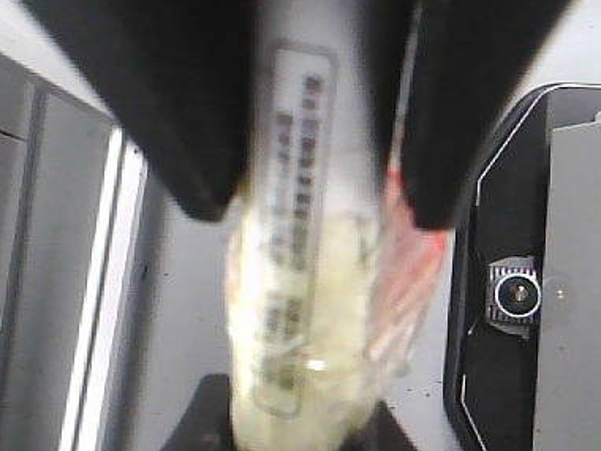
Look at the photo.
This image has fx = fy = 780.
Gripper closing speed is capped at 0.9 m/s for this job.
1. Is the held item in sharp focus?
No, the held item looks blurry.
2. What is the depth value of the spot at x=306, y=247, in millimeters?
78 millimeters
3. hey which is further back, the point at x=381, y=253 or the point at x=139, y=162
The point at x=139, y=162
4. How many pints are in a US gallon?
There are 8 US pints in a US gallon.
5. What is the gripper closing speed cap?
The gripper closing speed is capped at 0.9 m/s.
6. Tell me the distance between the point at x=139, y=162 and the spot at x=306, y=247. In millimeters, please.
617 millimeters
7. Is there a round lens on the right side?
Yes, a round lens is visible on the right side.
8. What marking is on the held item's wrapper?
Small dark printing inside a rounded outline
